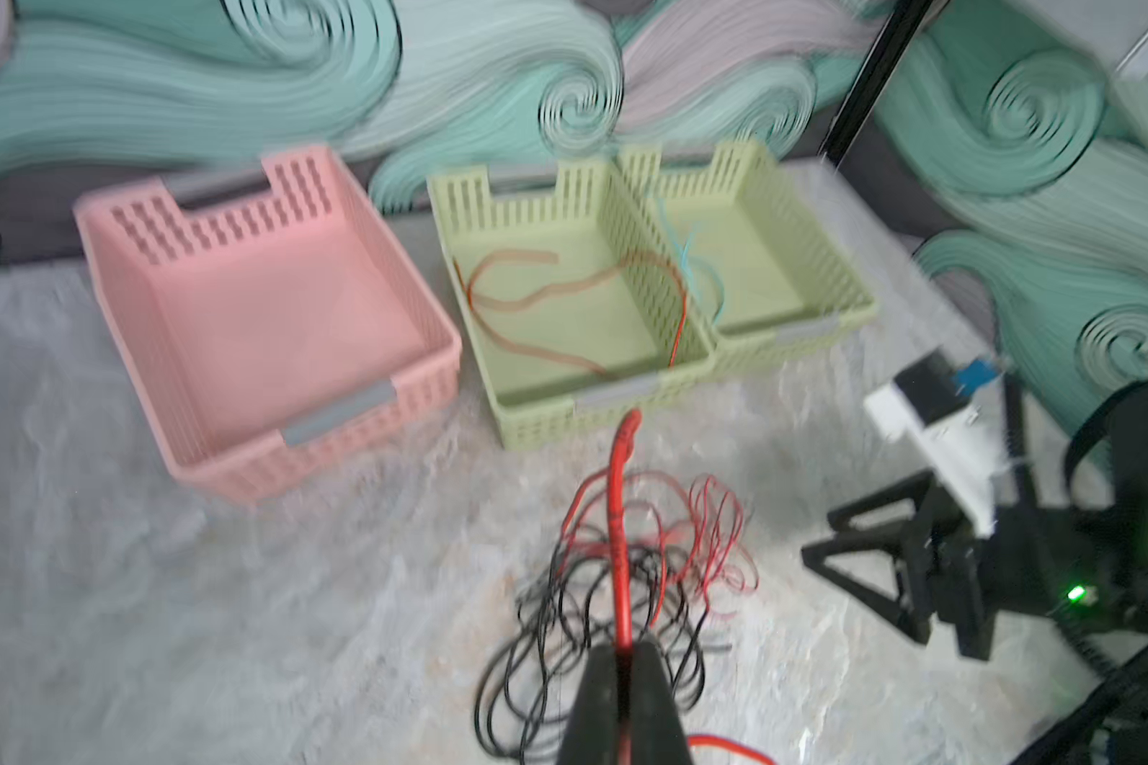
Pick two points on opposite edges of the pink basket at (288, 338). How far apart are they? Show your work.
True span ≈ 29.6 cm
Edges: (218, 173), (337, 459)
Span in pixels = √((337 - 218)² + (459 - 173)²) = 310 px
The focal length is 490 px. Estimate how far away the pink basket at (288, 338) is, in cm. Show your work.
Distance = focal length × true span / span in pixels = 490 × 29.6 / 310 = 46.8 cm
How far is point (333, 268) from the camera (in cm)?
52.5
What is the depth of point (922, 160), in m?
0.740
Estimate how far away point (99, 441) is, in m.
0.401
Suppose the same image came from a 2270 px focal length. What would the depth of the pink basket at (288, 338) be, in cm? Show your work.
Distance = focal length × true span / span in pixels = 2270 × 29.6 / 310 = 216.7 cm
